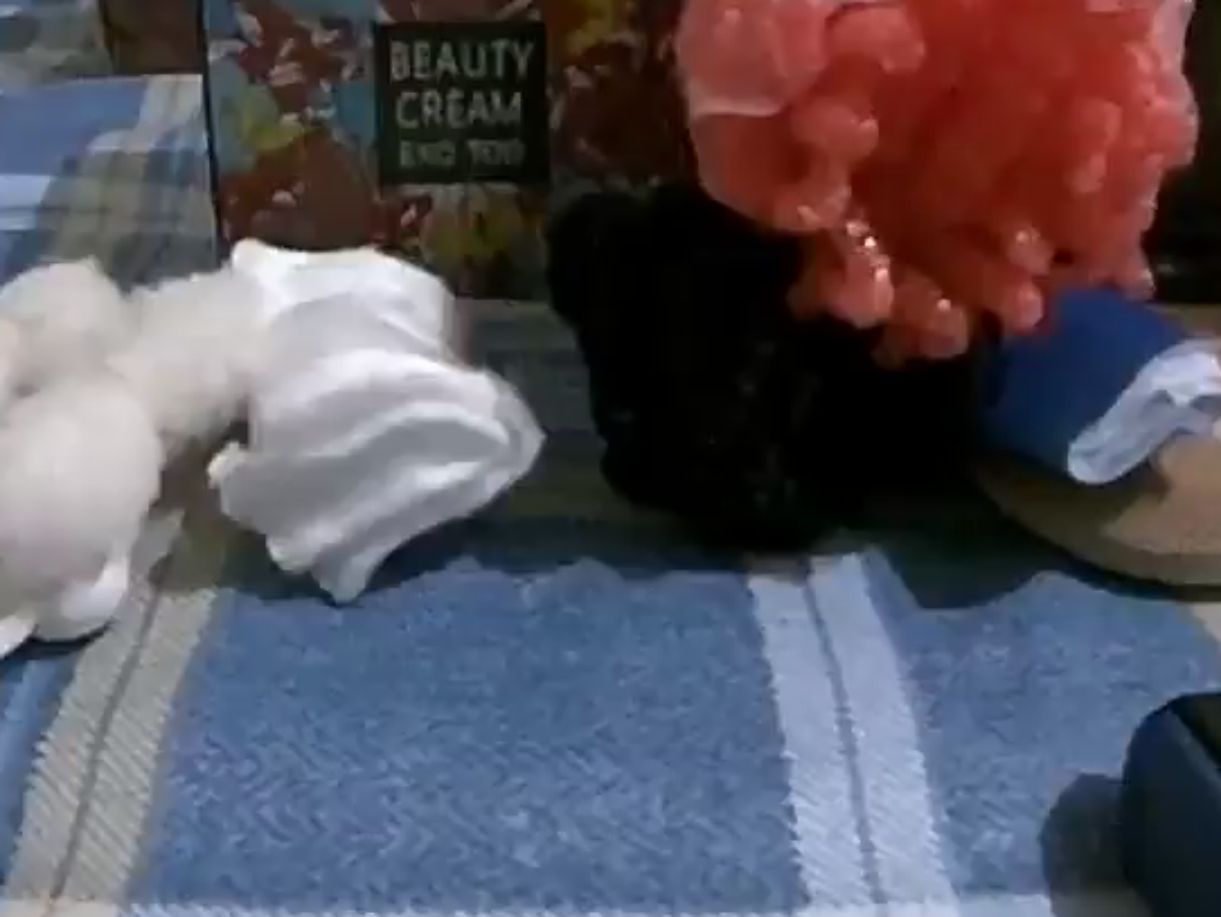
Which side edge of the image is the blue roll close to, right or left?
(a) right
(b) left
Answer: (a) right
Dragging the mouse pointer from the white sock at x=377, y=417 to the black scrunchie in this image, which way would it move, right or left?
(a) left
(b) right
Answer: (b) right
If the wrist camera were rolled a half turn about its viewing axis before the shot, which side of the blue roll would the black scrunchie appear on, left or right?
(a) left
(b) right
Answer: (b) right
